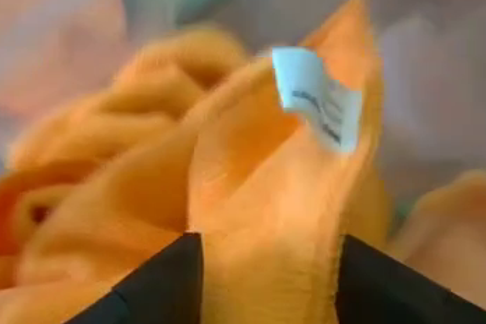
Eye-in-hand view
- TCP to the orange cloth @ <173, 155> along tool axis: 6.4 centimetres
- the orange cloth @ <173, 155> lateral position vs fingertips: 3.1 centimetres left
